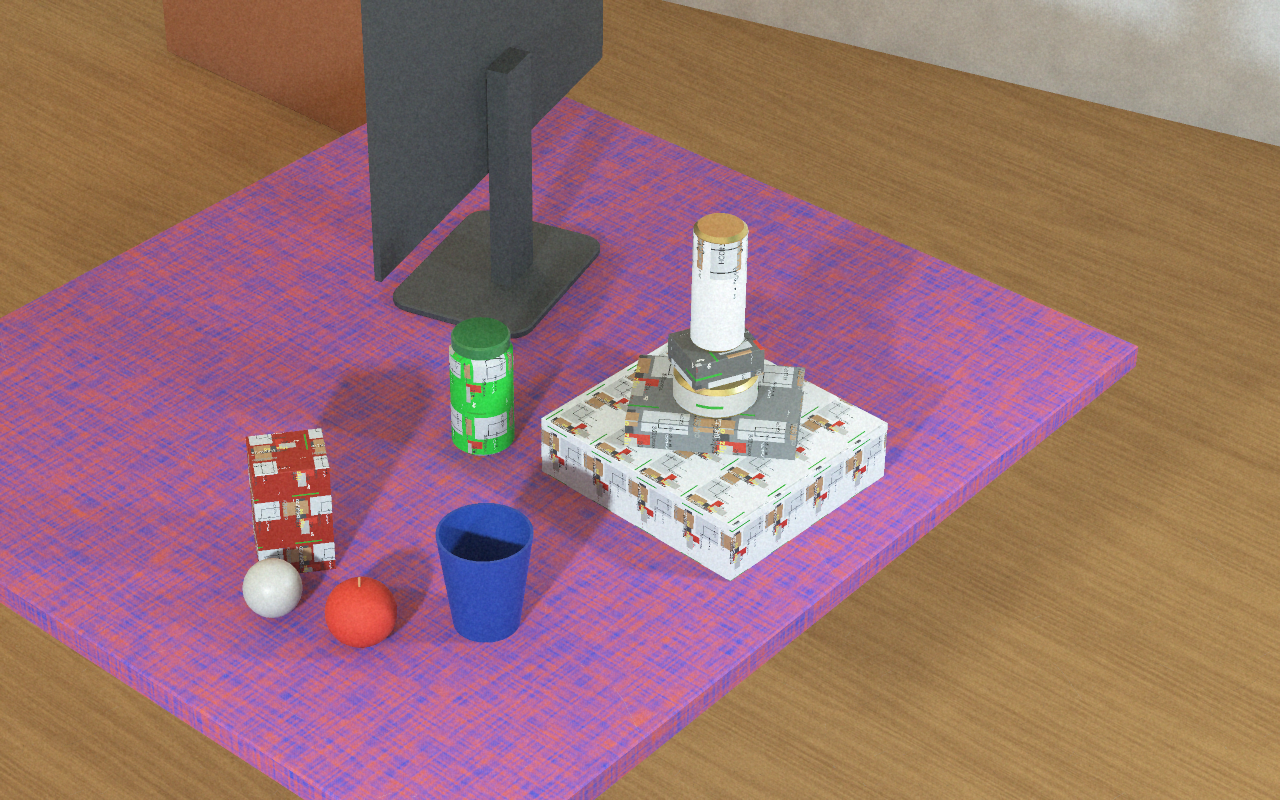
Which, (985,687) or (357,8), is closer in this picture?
(985,687)

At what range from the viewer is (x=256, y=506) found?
8.933 ft

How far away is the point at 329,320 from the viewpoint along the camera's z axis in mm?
3141

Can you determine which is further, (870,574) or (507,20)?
(507,20)

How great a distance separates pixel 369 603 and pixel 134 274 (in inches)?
28.38

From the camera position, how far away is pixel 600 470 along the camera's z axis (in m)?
2.849

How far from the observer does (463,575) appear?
2.643m

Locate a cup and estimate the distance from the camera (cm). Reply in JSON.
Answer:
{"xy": [485, 568], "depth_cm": 263.1}

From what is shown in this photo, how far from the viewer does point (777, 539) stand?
281.2 centimetres

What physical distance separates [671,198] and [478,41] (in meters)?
0.437

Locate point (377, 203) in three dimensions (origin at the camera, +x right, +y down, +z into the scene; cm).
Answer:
(-26.5, -19.8, 287.7)

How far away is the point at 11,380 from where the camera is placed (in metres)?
3.040

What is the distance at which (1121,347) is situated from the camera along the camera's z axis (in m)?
3.116

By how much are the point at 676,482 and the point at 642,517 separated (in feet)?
0.204

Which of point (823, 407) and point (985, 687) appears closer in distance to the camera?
point (823, 407)

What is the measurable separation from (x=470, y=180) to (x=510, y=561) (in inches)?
23.05

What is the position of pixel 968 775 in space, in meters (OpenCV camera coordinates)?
(0.423, 0.484, 3.671)

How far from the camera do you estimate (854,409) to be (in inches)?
114.12

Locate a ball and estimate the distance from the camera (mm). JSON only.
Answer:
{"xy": [272, 587], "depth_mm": 2690}
